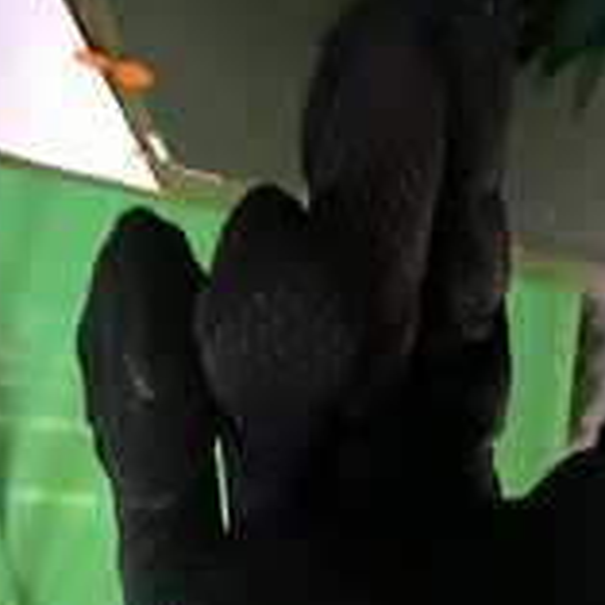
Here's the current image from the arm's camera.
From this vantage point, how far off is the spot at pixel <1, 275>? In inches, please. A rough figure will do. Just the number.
46

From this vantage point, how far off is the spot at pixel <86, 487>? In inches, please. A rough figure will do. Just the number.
47

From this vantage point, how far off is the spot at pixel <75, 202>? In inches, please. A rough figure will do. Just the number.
47

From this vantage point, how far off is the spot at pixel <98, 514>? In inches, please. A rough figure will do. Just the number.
47

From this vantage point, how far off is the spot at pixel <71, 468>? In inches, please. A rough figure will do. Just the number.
47

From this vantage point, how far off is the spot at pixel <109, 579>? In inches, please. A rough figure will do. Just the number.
47

